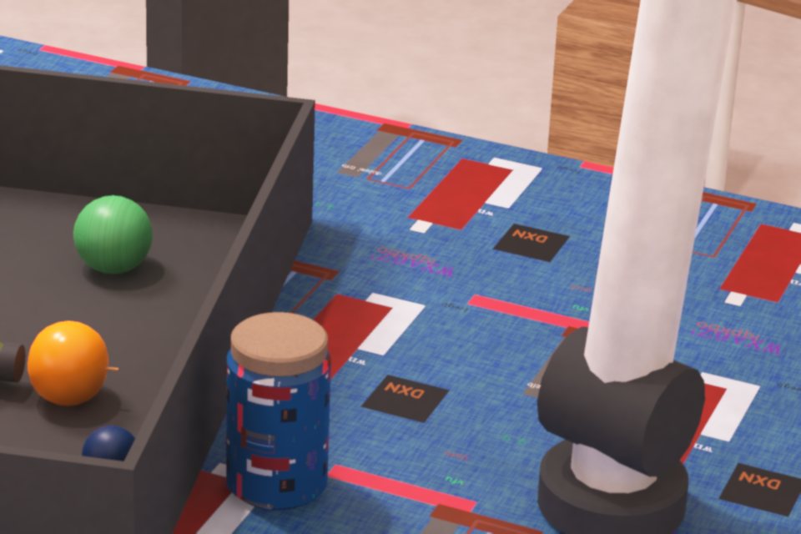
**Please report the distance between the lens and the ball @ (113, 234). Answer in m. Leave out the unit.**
2.06

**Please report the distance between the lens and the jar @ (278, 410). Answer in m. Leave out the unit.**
1.76

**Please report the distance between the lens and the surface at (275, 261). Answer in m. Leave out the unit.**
2.05

